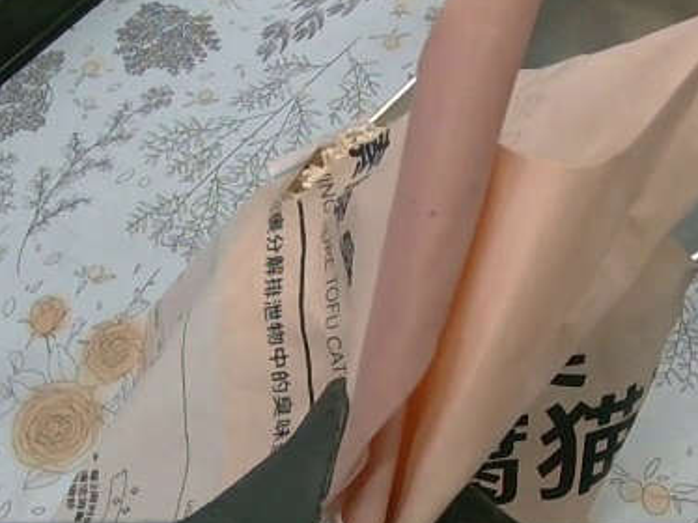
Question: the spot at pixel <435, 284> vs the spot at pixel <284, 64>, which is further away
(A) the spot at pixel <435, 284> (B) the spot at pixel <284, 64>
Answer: (B) the spot at pixel <284, 64>

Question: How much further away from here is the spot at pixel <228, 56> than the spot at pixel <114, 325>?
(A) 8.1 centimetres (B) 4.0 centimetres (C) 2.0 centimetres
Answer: (A) 8.1 centimetres

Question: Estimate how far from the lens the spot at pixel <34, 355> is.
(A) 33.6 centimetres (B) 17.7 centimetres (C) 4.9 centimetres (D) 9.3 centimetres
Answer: (A) 33.6 centimetres

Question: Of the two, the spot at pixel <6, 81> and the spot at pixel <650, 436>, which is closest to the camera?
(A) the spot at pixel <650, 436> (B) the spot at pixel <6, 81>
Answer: (A) the spot at pixel <650, 436>

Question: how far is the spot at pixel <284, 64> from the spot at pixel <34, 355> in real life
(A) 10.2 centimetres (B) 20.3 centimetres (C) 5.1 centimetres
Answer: (B) 20.3 centimetres

